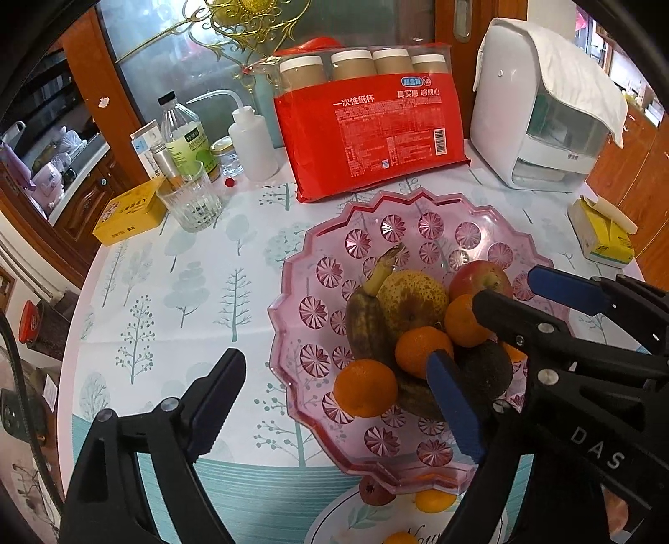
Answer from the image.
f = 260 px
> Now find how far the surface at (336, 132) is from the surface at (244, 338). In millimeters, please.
They're about 264mm apart.
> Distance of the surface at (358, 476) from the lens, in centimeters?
Looks like 18.3cm.
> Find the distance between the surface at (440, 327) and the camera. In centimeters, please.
Around 19.4cm.
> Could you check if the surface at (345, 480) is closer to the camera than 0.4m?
Yes.
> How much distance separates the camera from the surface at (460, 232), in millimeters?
Approximately 253mm.
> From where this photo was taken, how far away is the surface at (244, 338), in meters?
Maybe 0.261m.
